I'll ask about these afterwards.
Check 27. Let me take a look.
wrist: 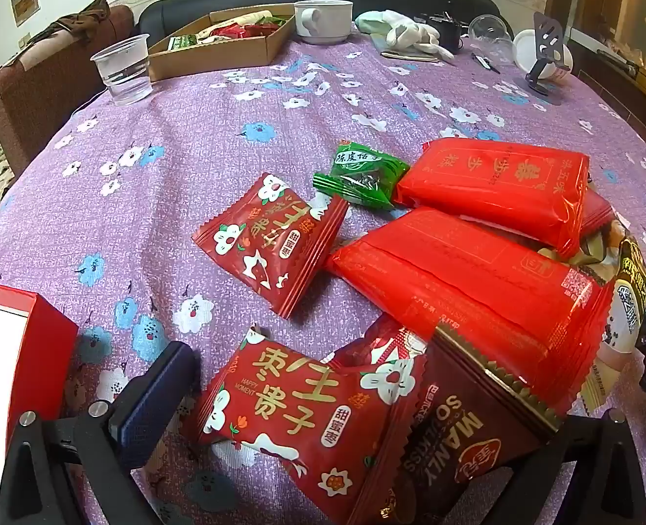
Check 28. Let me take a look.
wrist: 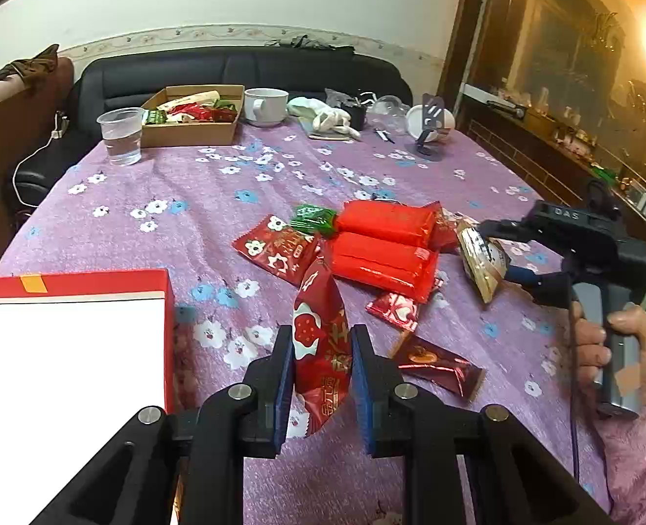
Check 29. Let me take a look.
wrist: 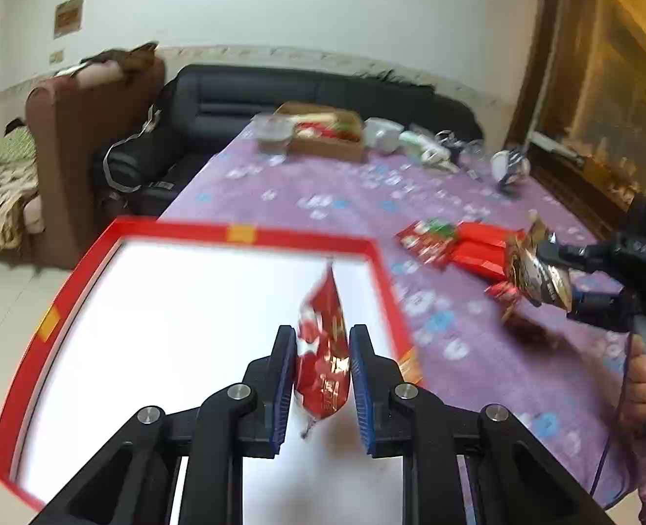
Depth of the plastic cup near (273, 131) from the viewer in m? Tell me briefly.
Depth: 0.467 m.

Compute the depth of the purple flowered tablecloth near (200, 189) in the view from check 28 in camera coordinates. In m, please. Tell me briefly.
I'd say 0.332 m.

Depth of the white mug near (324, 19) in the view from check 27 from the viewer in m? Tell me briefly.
Close to 0.312 m.

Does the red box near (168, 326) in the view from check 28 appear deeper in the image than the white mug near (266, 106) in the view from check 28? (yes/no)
No.

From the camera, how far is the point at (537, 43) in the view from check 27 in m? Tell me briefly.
Maybe 0.249 m.

